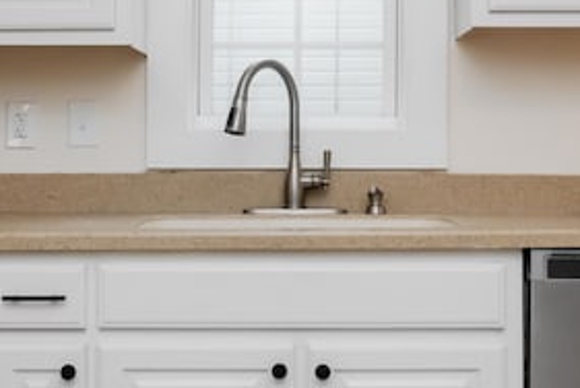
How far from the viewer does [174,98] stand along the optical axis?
8.55 ft

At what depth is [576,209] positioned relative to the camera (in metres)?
2.52

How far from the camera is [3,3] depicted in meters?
2.34

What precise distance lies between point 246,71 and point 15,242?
743 millimetres

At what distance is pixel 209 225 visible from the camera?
2392 mm

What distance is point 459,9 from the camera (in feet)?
8.13

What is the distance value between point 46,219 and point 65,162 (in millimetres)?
296

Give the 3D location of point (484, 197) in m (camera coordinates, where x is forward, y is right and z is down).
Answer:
(2.54, 0.52, 0.01)

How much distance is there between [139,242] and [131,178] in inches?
27.3

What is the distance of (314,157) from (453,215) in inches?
15.9

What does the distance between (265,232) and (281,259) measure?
0.17 metres

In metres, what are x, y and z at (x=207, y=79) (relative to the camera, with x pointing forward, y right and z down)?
(2.66, -0.22, -0.31)

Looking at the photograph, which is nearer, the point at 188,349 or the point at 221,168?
the point at 188,349

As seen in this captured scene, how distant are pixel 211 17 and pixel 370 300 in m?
1.07

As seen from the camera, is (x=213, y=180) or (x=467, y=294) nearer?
(x=467, y=294)

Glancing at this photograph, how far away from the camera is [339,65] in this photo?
2.65 meters

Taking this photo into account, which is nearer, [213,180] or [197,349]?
[197,349]

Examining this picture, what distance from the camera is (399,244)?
1.92m

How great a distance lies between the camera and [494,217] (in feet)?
8.17

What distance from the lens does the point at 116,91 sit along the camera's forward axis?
2.63 metres

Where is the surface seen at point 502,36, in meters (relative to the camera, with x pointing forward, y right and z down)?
(2.55, 0.57, -0.42)
